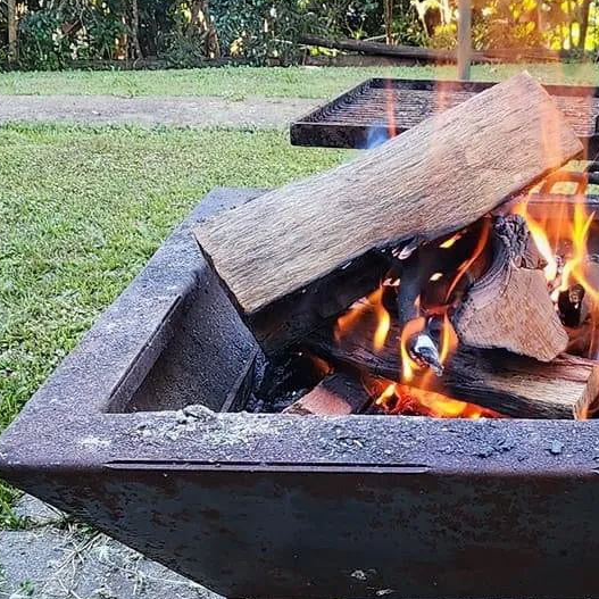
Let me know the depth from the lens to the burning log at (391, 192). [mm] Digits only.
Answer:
1028
